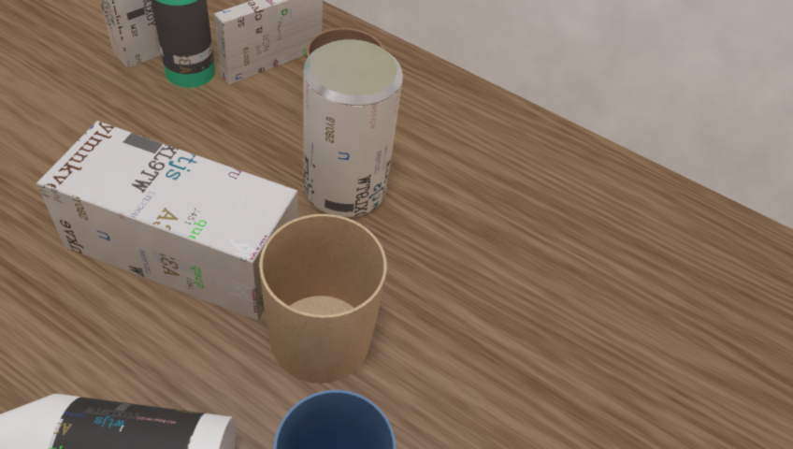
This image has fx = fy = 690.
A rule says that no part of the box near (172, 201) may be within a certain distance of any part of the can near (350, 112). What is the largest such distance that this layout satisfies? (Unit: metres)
approximately 0.040 m
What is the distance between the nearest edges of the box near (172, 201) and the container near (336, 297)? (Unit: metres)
approximately 0.008 m
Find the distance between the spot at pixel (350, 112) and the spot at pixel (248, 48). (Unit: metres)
approximately 0.199 m
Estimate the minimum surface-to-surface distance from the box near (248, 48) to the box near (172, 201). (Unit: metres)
approximately 0.142 m
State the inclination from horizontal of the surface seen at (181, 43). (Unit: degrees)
approximately 90 degrees
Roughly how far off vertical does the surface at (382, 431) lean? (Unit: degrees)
approximately 0 degrees
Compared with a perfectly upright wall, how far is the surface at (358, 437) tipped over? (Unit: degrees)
approximately 2 degrees
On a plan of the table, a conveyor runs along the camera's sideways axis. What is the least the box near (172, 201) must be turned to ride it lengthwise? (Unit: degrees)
approximately 20 degrees
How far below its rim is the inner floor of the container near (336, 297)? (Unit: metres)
approximately 0.085 m
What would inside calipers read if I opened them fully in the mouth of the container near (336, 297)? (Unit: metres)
approximately 0.070 m
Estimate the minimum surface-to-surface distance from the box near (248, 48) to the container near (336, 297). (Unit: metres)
approximately 0.231 m
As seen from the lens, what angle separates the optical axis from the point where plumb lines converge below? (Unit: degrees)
approximately 39 degrees
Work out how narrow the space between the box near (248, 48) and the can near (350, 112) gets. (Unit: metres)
approximately 0.122 m
